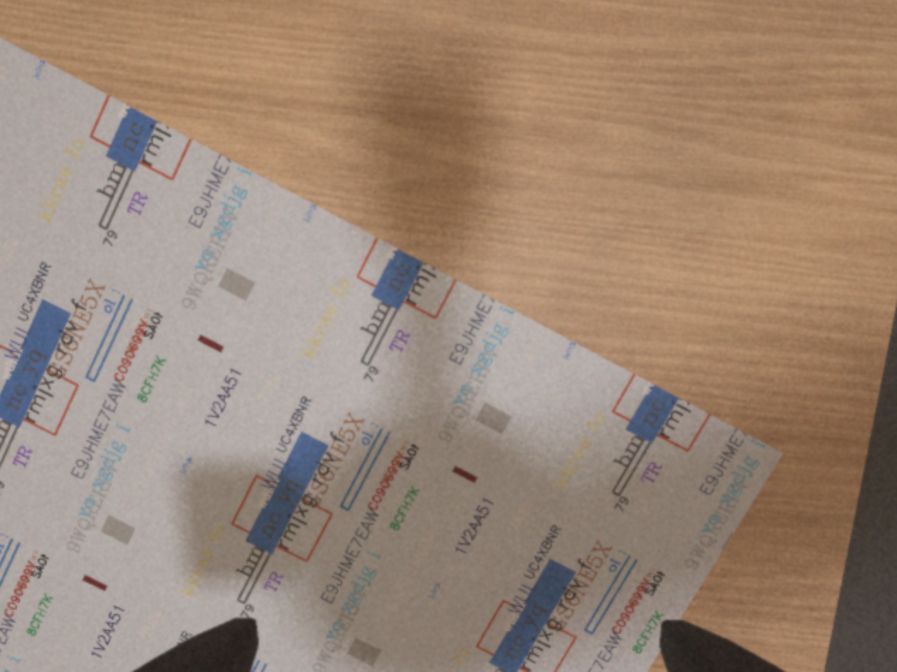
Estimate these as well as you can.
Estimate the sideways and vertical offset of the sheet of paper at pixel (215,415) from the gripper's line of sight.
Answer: 8 centimetres to the left; 2 centimetres up
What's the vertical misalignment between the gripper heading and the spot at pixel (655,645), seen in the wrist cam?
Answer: 5 centimetres down
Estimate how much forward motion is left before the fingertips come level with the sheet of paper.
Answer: about 6 centimetres
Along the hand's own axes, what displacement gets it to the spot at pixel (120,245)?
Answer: 10 centimetres to the left; 7 centimetres up; 7 centimetres forward
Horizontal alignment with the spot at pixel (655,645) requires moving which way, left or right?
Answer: right
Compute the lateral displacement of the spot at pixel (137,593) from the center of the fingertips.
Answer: 10 centimetres to the left
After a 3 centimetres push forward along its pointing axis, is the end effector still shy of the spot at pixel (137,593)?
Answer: yes
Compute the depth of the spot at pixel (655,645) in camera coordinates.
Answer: about 19 centimetres
